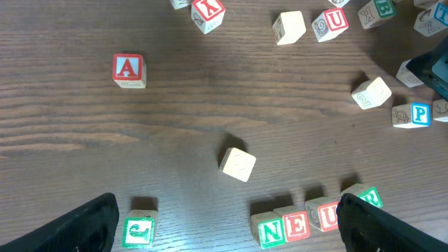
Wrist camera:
**If someone accidentally deleted half the image and the green-lettered cube near <362, 191> survived, which half went, right or left?
A: left
B: right**
A: left

**To tow the green-lettered cube near <362, 191> further from the centre of the photo, which side of it should the rope be tied to, right or left?
A: right
B: left**
A: right

**Which side of the plain-faced cube near <288, 27> is its far side from the gripper, right or left, as the camera sees it?
A: right
B: left**
A: right

**If the plain-faced cube near <288, 27> were moved to the opposite side of the gripper, would it then be to the left of the gripper from the camera's view?
A: no
B: yes**
B: yes

